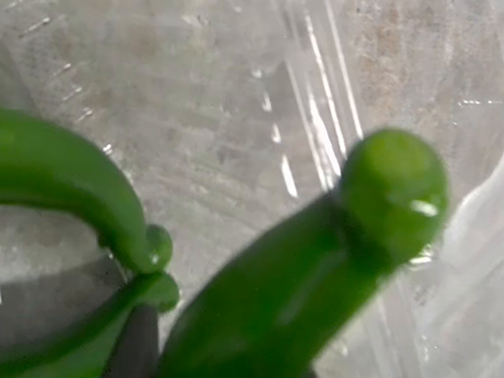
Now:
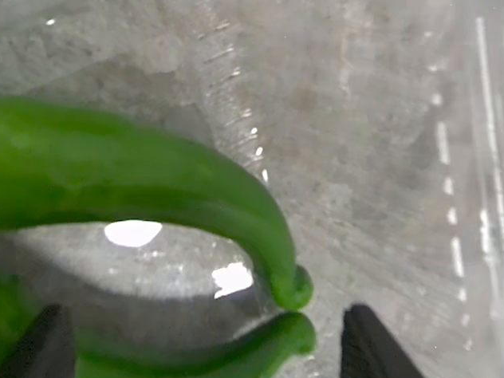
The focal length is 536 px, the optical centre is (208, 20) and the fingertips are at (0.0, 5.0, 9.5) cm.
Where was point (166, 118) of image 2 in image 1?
out of view
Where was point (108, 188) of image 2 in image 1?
out of view
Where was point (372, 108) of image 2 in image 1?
[225, 41]
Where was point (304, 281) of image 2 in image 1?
[160, 240]
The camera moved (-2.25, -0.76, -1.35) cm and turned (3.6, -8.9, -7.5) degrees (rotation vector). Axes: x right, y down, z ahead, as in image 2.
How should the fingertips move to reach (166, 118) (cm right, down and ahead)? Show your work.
Match in image 1: out of view, so can't triangulate
Estimated depth ≈ 12.4 cm
Right of the camera ≈ -1.0 cm
Down from the camera ≈ 2.1 cm
From the fingertips = (right, down, depth) - fingertips = (-1.0, 2.1, 12.4) - (0.0, 5.0, 9.5) = (-1.0, -2.9, 2.9) cm
Is that point where the fingertips would close? no
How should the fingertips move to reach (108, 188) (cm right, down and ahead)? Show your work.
Match in image 1: out of view, so can't triangulate
Estimated depth ≈ 9.7 cm
Right of the camera ≈ -1.8 cm
Down from the camera ≈ 2.8 cm
From the fingertips = (right, down, depth) - fingertips = (-1.8, 2.8, 9.7) - (0.0, 5.0, 9.5) = (-1.8, -2.2, 0.2) cm
Is that point where the fingertips would close? no
